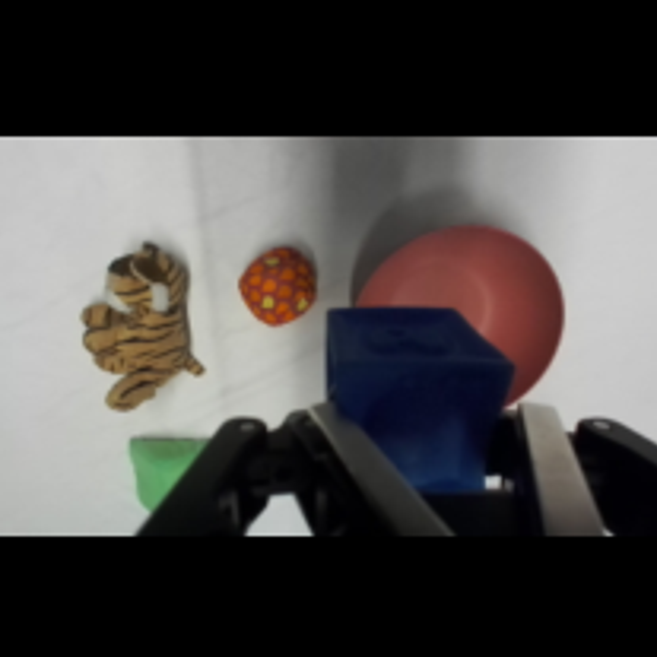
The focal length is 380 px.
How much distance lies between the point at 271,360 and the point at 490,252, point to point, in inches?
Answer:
9 in
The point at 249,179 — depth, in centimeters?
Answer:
34 cm
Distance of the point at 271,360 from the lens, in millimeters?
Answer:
395 mm
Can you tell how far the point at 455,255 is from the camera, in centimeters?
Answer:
35 cm
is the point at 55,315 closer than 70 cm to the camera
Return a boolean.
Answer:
true
